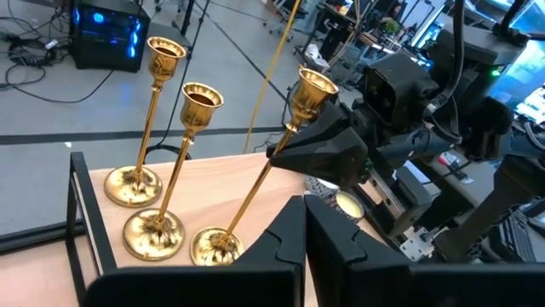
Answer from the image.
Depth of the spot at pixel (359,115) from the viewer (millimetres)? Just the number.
257
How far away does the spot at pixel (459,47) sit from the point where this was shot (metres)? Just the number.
0.222
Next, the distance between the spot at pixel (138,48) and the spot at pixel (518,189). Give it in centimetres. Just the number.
259.6
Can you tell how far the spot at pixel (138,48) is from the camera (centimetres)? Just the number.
230.0
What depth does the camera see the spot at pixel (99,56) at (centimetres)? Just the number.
212.1
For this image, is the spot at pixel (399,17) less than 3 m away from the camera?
No.
